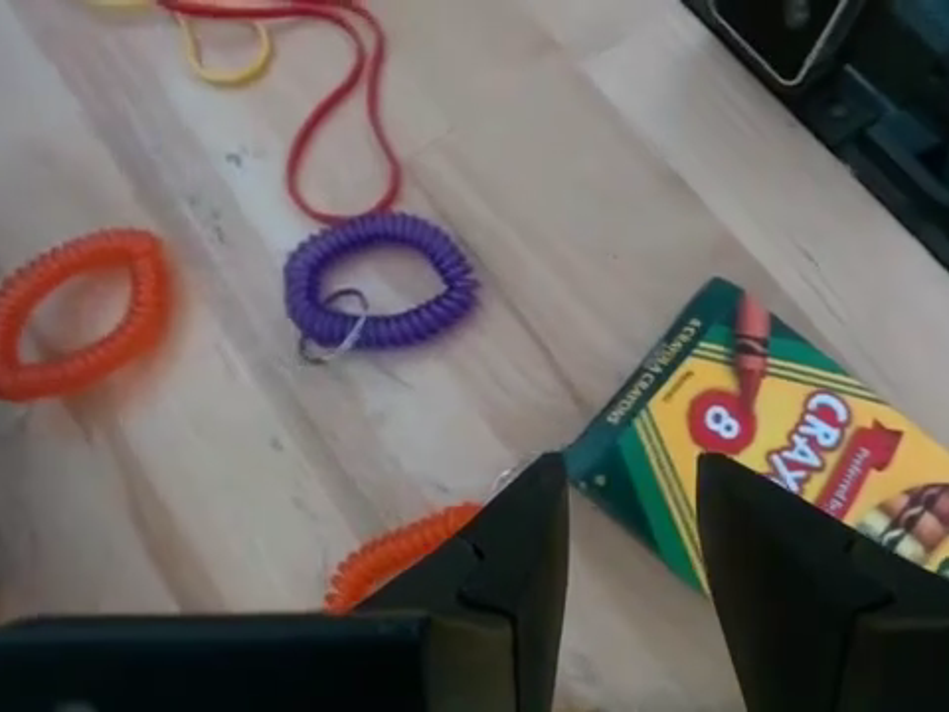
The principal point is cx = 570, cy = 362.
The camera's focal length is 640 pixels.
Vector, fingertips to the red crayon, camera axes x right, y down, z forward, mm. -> [39, -28, 64]
